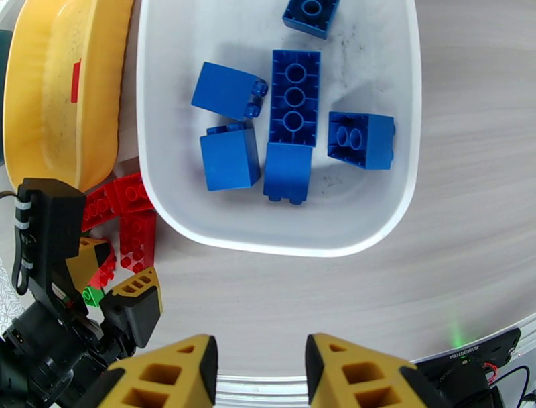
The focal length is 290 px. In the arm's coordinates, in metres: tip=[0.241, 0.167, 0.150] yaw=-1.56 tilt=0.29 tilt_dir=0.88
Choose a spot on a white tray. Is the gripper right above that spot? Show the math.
White tray: pixel (354, 206)
Spot straight below the gripper: (299, 257)
Error right in the picture ≈ 0.032 m
Error up in the picture ≈ 0.021 m
Picture right, in the arm's axes = (cos(yaw), sin(yaw)) = (cos(-1.56), sin(-1.56)) = (0.011, -1.000)
Picture up, in the arm's axes = (-sin(yaw), cos(yaw)) = (1.000, 0.011)
Move = error right · picture right + error up · picture up = 0.032 · (0.011, -1.000) + 0.021 · (1.000, 0.011) = (0.021, -0.032) m
Target = tip + move = (0.241, 0.167) + (0.021, -0.032) = (0.262, 0.135) m
Length of the move = √(0.021² + (-0.032)²) = 0.038 m
Lined up (within 0.02 m)? 0.038 ≥ 0.02, so no
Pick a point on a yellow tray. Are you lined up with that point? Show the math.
Yellow tray: pixel (62, 137)
Spot straight below the gripper: (299, 257)
Error right in the picture ≈ -0.266 m
Error up in the picture ≈ 0.081 m
Picture right, in the arm's axes = (cos(yaw), sin(yaw)) = (cos(-1.56), sin(-1.56)) = (0.011, -1.000)
Picture up, in the arm's axes = (-sin(yaw), cos(yaw)) = (1.000, 0.011)
Move = error right · picture right + error up · picture up = -0.266 · (0.011, -1.000) + 0.081 · (1.000, 0.011) = (0.078, 0.267) m
Target = tip + move = (0.241, 0.167) + (0.078, 0.267) = (0.319, 0.434) m
Length of the move = √(0.078² + 0.267²) = 0.278 m
Lined up (within 0.02 m)? 0.278 ≥ 0.02, so no
